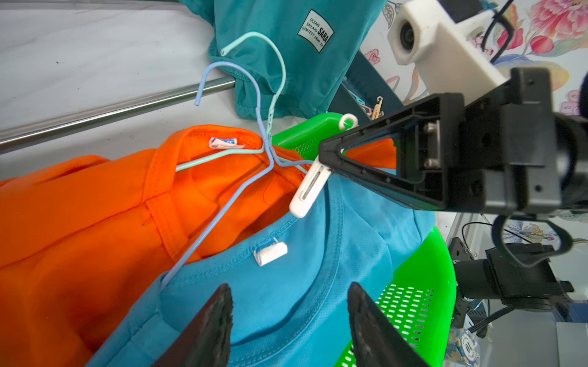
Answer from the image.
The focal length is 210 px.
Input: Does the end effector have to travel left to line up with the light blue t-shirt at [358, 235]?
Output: No
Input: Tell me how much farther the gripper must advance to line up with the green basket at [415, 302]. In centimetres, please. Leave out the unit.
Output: 9.5
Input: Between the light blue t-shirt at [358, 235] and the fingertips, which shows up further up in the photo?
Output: The light blue t-shirt at [358, 235]
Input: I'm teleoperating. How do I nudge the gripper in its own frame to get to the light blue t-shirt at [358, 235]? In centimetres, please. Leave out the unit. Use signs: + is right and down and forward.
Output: (6.8, 5.4, 10.0)
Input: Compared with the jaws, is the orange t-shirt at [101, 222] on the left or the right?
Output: left
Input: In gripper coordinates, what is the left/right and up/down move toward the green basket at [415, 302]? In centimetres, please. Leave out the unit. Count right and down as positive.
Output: (14.8, 14.7)
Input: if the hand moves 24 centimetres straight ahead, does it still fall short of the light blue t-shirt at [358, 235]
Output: No
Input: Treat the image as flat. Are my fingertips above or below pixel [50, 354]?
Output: Above
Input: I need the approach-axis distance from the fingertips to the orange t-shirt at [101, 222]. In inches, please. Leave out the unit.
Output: 0.8
